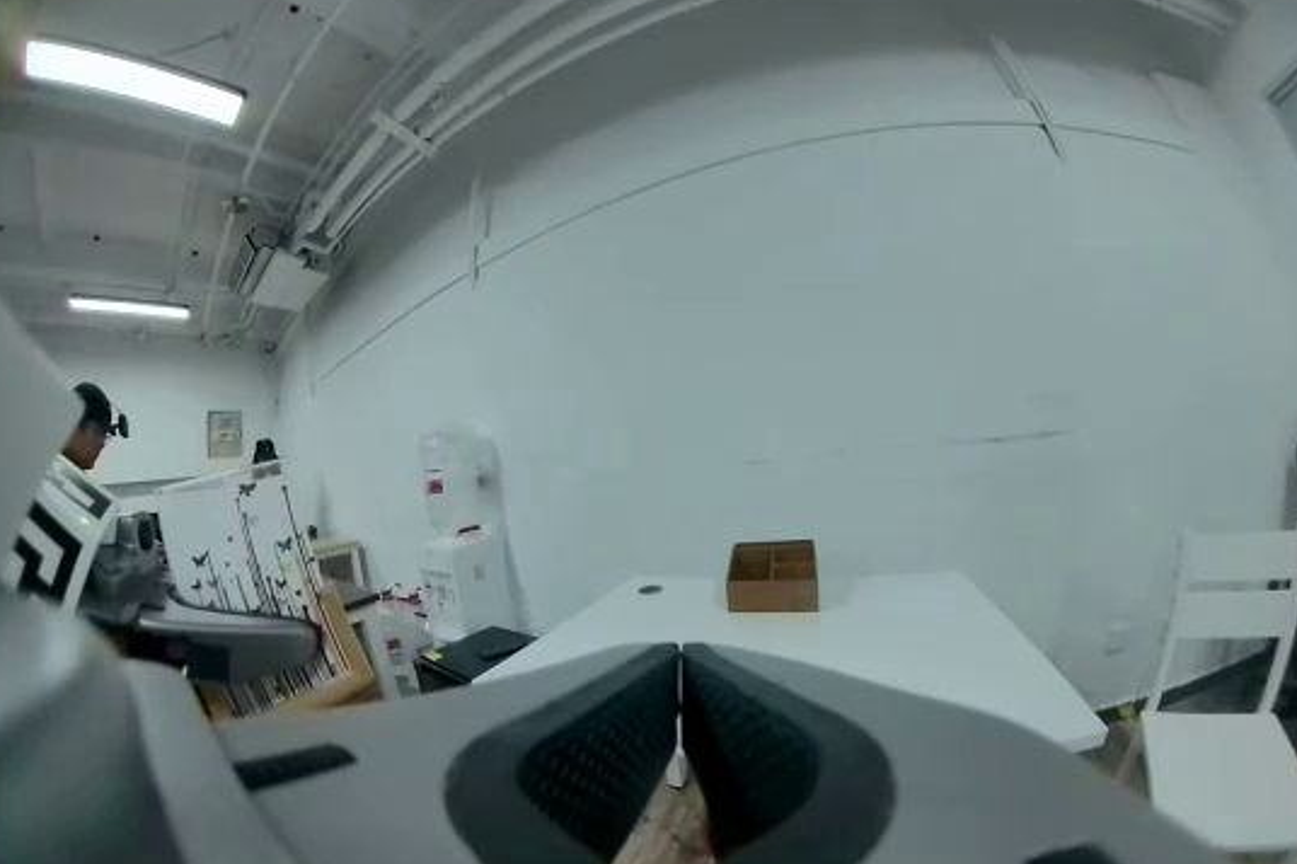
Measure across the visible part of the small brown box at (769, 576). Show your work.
Physical size ~ 20.4 cm
Edges: (729, 576), (816, 576)
Apparent size = 816 - 729 = 87 px
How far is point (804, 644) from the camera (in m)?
0.60
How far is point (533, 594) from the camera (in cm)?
154.7
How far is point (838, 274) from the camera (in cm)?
101.6
